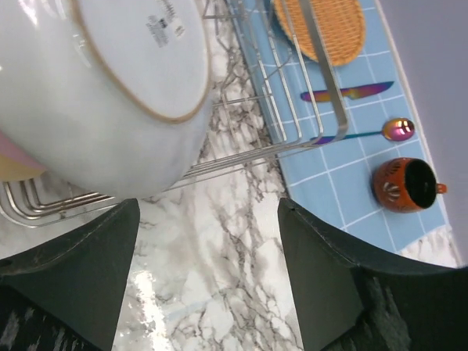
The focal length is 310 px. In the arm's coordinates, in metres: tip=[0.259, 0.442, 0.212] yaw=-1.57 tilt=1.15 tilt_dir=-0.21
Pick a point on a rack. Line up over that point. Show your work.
Rack: at (228, 141)
Where the gripper would land: (134, 222)
Offset right in the image ~ 0.108 m
Offset up in the image ~ 0.100 m
Image right, in the arm's axes = (cos(yaw), sin(yaw)) = (cos(-1.57), sin(-1.57)) = (0.001, -1.000)
Image up, in the arm's axes = (-sin(yaw), cos(yaw)) = (1.000, 0.001)
Move = offset right * image right + offset up * image up = 0.108 * (0.001, -1.000) + 0.100 * (1.000, 0.001) = (0.100, -0.108) m
Target = tip + move = (0.259, 0.442) + (0.100, -0.108) = (0.359, 0.334) m
Distance to move = sqrt(0.100**2 + (-0.108)**2) = 0.147 m
Lined up before moving (within 0.02 m)? 0.147 >= 0.02, so no
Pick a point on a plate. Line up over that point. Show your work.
Plate: at (89, 66)
Where the gripper would land: (134, 222)
Offset right in the image ~ -0.059 m
Offset up in the image ~ 0.062 m
Image right, in the arm's axes = (cos(yaw), sin(yaw)) = (cos(-1.57), sin(-1.57)) = (0.001, -1.000)
Image up, in the arm's axes = (-sin(yaw), cos(yaw)) = (1.000, 0.001)
Move = offset right * image right + offset up * image up = -0.059 * (0.001, -1.000) + 0.062 * (1.000, 0.001) = (0.062, 0.059) m
Target = tip + move = (0.259, 0.442) + (0.062, 0.059) = (0.321, 0.501) m
Distance to move = sqrt(0.062**2 + 0.059**2) = 0.086 m
Lined up before moving (within 0.02 m)? 0.086 >= 0.02, so no
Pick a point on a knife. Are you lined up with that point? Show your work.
Knife: at (364, 91)
Where the gripper would land: (134, 222)
Offset right in the image ~ 0.353 m
Offset up in the image ~ 0.216 m
Image right, in the arm's axes = (cos(yaw), sin(yaw)) = (cos(-1.57), sin(-1.57)) = (0.001, -1.000)
Image up, in the arm's axes = (-sin(yaw), cos(yaw)) = (1.000, 0.001)
Move = offset right * image right + offset up * image up = 0.353 * (0.001, -1.000) + 0.216 * (1.000, 0.001) = (0.216, -0.353) m
Target = tip + move = (0.259, 0.442) + (0.216, -0.353) = (0.475, 0.089) m
Distance to move = sqrt(0.216**2 + (-0.353)**2) = 0.414 m
Lined up (within 0.02 m)? 0.414 >= 0.02, so no
